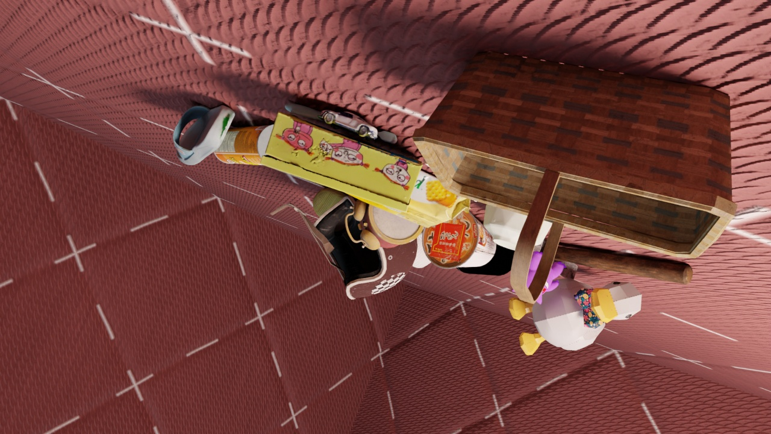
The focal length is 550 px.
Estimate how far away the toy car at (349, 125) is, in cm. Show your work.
Edge pixels: (321, 111), (378, 134)
Physical span across the view ≈ 8.6 cm
Apparent span = √((378 - 321)² + (134 - 111)²) = 61 px
Distance from the camera = focal length × physical span / apparent span = 550 × 8.6 / 61 = 77.5 cm
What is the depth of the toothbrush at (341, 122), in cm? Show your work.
Edge pixels: (286, 103), (397, 139)
Physical span across the view ≈ 17.2 cm
Apparent span = √((397 - 286)² + (139 - 103)²) = 117 px
Distance from the camera = focal length × physical span / apparent span = 550 × 17.2 / 117 = 80.9 cm
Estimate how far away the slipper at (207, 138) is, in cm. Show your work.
Edge pixels: (172, 133), (226, 133)
Physical span across the view ≈ 10.3 cm
Apparent span = 226 - 172 = 54 px
Distance from the camera = focal length × physical span / apparent span = 550 × 10.3 / 54 = 104.9 cm
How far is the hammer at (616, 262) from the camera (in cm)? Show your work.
Edge pixels: (557, 249), (692, 275)
Physical span across the view ≈ 24.8 cm
Apparent span = √((692 - 557)² + (275 - 249)²) = 137 px
Distance from the camera = focal length × physical span / apparent span = 550 × 24.8 / 137 = 99.6 cm
